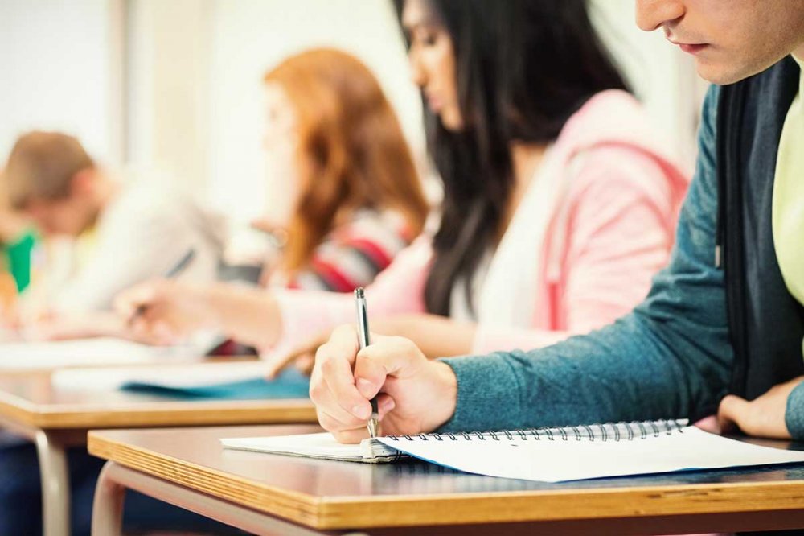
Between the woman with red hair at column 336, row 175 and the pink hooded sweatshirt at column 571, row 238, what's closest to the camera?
The pink hooded sweatshirt.
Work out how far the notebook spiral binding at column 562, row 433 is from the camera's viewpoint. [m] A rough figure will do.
Estimated at 1.69 meters.
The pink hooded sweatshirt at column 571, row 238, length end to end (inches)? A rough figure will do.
Probably 24 inches.
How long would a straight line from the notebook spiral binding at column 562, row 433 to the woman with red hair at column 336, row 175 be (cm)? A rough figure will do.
The distance is about 183 centimeters.
